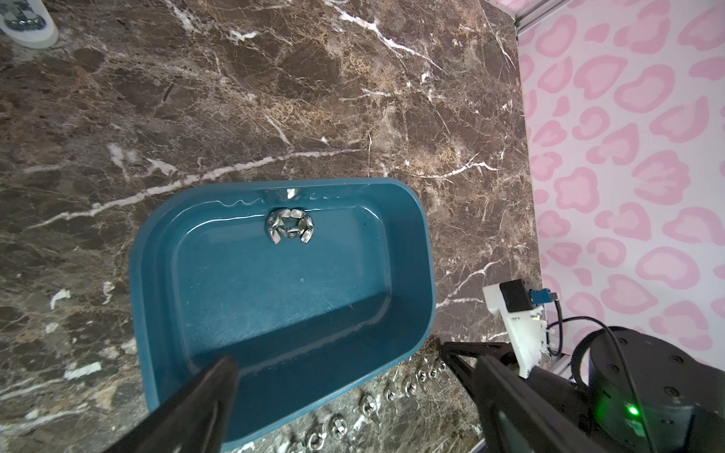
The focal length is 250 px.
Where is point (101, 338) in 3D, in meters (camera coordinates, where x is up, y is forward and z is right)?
(-0.076, 0.183, -0.183)

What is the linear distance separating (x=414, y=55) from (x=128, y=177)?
1.209ft

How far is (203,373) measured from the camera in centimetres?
8.2

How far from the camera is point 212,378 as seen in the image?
0.262 feet

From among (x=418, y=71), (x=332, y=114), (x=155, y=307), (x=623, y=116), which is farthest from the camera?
(x=623, y=116)

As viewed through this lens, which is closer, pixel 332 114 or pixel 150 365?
pixel 150 365

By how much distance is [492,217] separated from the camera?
0.444 m

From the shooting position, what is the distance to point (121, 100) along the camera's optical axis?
0.641 feet

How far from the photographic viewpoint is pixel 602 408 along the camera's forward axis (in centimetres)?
19.4

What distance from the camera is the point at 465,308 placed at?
393mm

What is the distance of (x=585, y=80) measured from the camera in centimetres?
50.4

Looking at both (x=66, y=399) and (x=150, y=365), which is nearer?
(x=150, y=365)

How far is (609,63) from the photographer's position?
475 mm

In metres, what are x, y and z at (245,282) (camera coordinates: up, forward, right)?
(-0.048, 0.231, -0.099)

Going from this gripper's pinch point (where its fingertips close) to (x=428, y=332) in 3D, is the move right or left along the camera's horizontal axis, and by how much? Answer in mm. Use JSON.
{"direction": "right", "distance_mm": 75}

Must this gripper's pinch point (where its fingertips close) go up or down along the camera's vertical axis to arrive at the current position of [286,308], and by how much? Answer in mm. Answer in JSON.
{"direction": "down", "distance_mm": 26}

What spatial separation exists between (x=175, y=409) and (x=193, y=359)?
17.3 cm

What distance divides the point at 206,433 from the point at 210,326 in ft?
0.511

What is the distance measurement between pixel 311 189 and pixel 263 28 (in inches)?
6.79

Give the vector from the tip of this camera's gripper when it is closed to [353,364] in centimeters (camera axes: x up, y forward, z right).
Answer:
(-6.8, 13.6, 0.0)

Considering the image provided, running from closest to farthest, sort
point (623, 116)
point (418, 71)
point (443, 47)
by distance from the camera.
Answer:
1. point (418, 71)
2. point (443, 47)
3. point (623, 116)

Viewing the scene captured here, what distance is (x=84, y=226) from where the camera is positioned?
0.596ft

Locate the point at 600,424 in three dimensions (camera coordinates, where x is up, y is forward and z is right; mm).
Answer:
(-141, 191, 187)

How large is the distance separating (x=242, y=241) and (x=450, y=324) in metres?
0.307

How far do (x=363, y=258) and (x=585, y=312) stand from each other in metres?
0.576

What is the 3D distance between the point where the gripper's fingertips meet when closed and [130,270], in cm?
13.8
